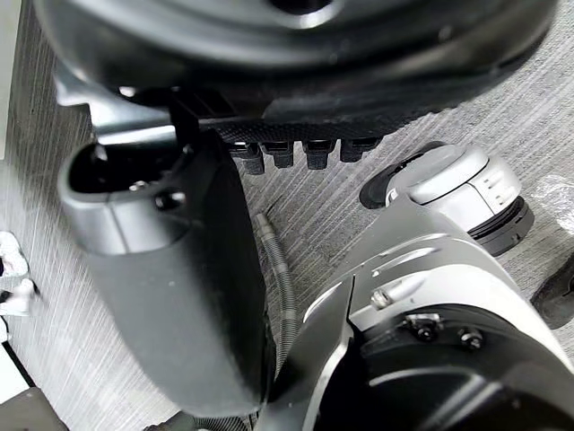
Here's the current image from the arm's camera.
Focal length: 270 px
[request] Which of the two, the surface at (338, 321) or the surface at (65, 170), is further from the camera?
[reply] surface at (338, 321)
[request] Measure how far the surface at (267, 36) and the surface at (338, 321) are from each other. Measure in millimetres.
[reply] 102
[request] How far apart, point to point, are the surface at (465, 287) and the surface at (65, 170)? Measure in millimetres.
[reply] 139
